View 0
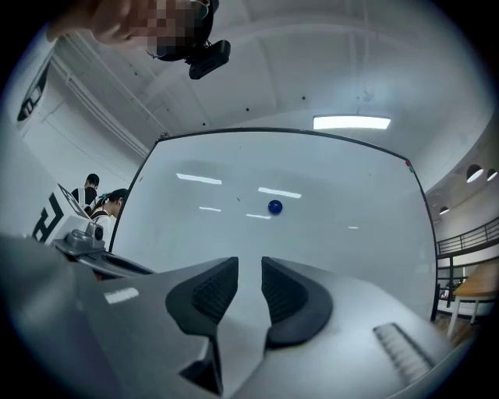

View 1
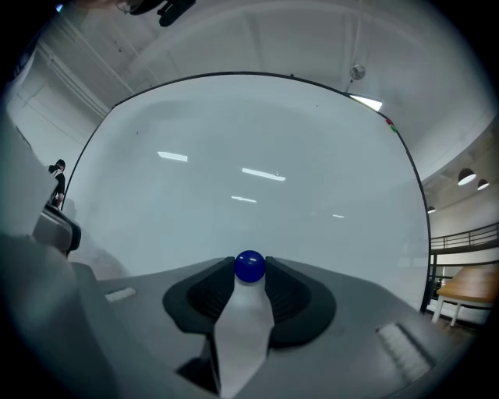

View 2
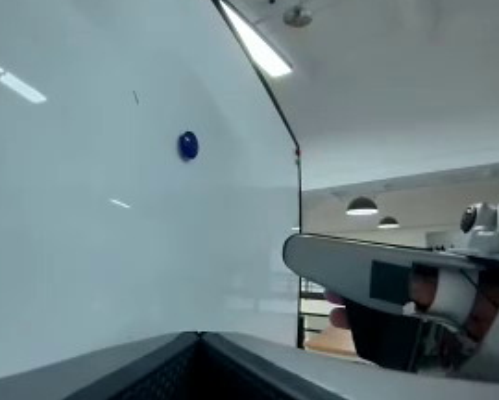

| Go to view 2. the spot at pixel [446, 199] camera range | 597.3 centimetres |
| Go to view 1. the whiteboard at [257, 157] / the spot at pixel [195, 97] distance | 22.2 centimetres |
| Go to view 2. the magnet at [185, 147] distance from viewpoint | 28.0 centimetres |
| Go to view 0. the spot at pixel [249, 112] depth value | 196.9 centimetres |
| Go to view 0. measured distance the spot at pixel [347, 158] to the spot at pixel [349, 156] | 1.6 centimetres |
